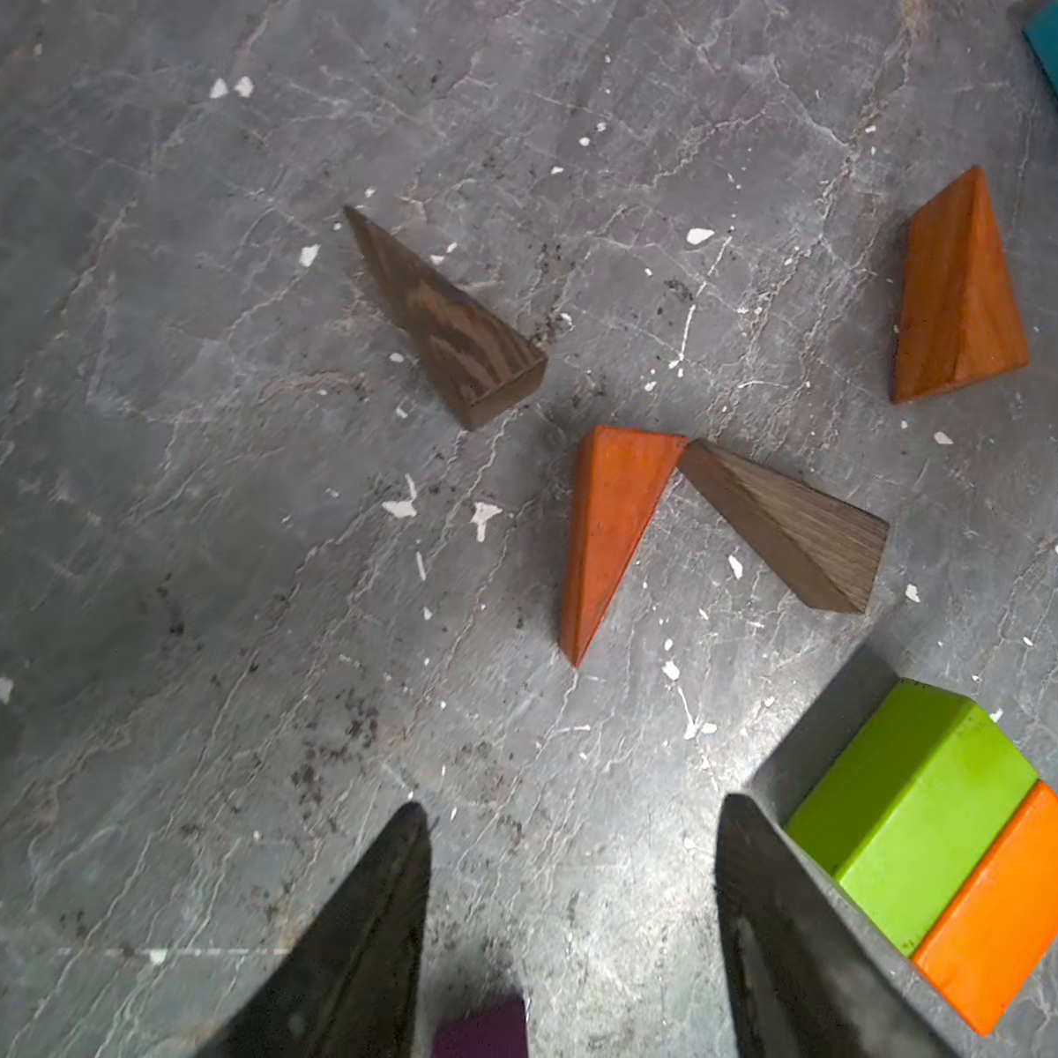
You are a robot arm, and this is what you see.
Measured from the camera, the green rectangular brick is fifteen centimetres away.
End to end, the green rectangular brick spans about six centimetres.
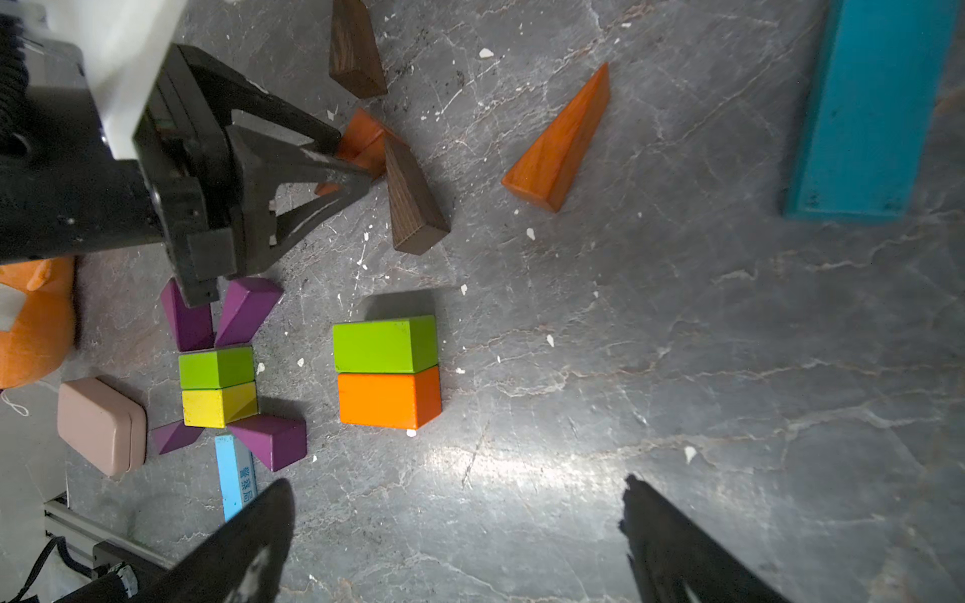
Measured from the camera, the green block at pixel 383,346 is twenty centimetres away.
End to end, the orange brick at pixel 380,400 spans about six centimetres.
